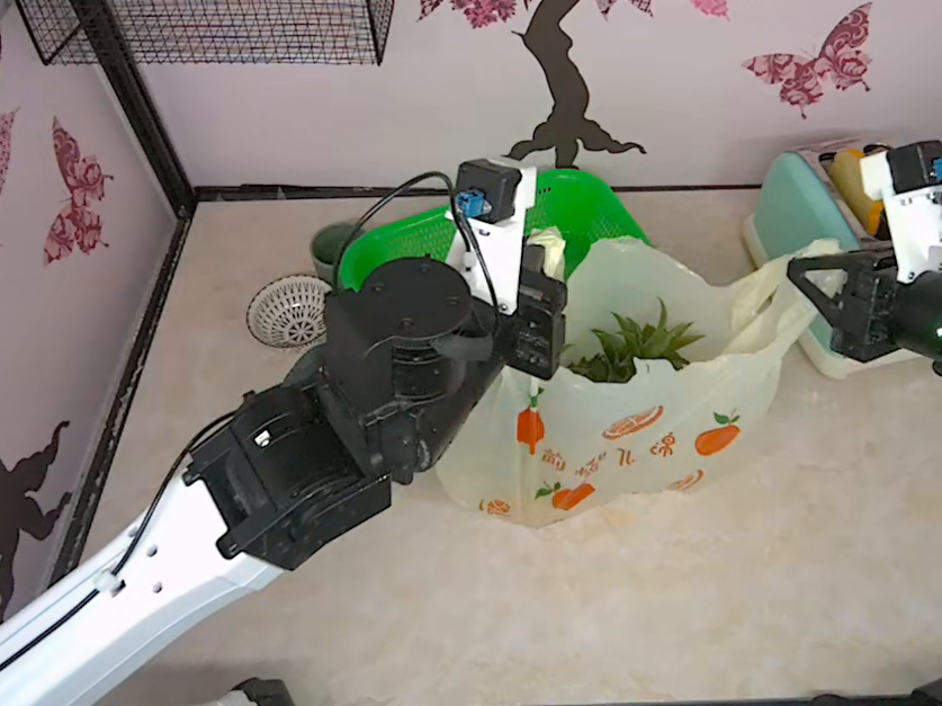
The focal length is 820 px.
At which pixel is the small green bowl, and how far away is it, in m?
(331, 243), 1.072 m
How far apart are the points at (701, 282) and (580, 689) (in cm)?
41.8
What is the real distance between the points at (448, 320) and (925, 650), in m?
0.71
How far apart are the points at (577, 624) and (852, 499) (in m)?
0.34
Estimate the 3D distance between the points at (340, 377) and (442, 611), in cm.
52.8
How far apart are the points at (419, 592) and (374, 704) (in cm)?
11.6
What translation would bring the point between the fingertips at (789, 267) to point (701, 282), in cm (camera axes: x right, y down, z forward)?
-4.5, 1.4, 11.6
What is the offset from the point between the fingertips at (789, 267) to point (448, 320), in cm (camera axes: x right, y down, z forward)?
-24.4, 2.6, -24.3
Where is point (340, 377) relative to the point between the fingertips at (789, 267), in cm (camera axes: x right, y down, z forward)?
-30.3, 5.8, -21.8
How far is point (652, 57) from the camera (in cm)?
110.5
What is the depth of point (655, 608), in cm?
85.7
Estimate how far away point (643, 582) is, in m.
0.87
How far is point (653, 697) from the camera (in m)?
0.80
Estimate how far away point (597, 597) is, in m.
0.86
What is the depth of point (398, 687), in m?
0.81
